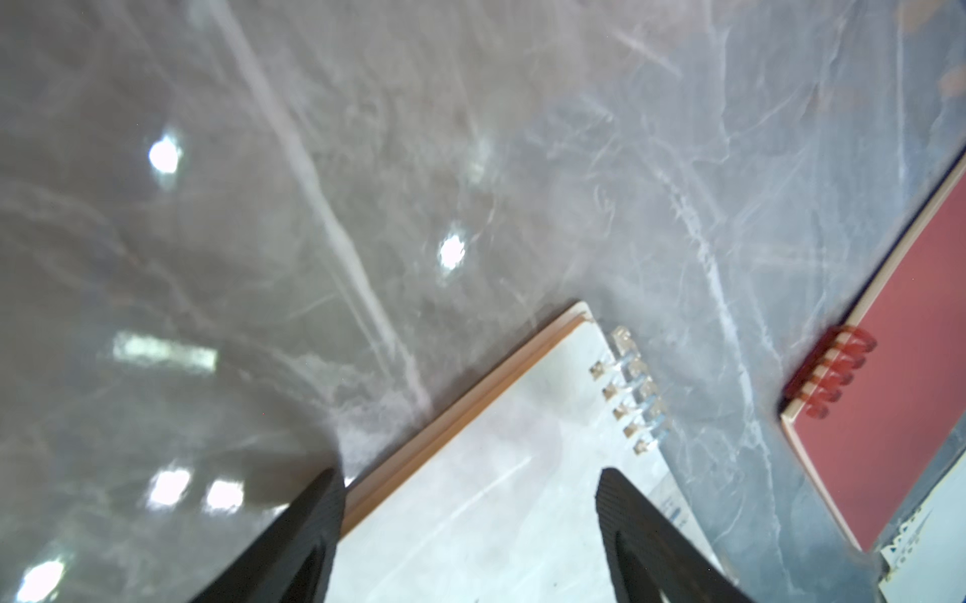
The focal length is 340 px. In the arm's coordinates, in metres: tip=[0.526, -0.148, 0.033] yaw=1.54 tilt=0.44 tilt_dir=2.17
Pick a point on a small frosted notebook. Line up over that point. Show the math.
Small frosted notebook: pixel (478, 530)
Spot straight below the gripper: (459, 461)
Error right in the image ≈ 0.006 m
Error up in the image ≈ -0.027 m
Image right, in the arm's axes = (cos(yaw), sin(yaw)) = (cos(1.54), sin(1.54)) = (0.031, 1.000)
Image up, in the arm's axes = (-sin(yaw), cos(yaw)) = (-1.000, 0.031)
Move = error right × image right + error up × image up = 0.006 × (0.031, 1.000) + (-0.027) × (-1.000, 0.031) = (0.027, 0.005) m
New position = tip + move = (0.526, -0.148) + (0.027, 0.005) = (0.553, -0.143) m
Distance to move = √(0.027² + 0.005²) = 0.027 m
Lined up before the move (within 0.02 m)? 0.027 ≥ 0.02, so no
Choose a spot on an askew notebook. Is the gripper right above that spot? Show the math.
Askew notebook: pixel (873, 411)
Spot straight below the gripper: (459, 461)
Error right in the image ≈ 0.255 m
Error up in the image ≈ -0.035 m (as if seen from straight overhead; perspective puts the point's pixel above the landing spot)
Image right, in the arm's axes = (cos(yaw), sin(yaw)) = (cos(1.54), sin(1.54)) = (0.031, 1.000)
Image up, in the arm's axes = (-sin(yaw), cos(yaw)) = (-1.000, 0.031)
Move = error right × image right + error up × image up = 0.255 × (0.031, 1.000) + (-0.035) × (-1.000, 0.031) = (0.043, 0.254) m
New position = tip + move = (0.526, -0.148) + (0.043, 0.254) = (0.569, 0.106) m
Distance to move = √(0.043² + 0.254²) = 0.258 m
Lined up (within 0.02 m)? 0.258 ≥ 0.02, so no
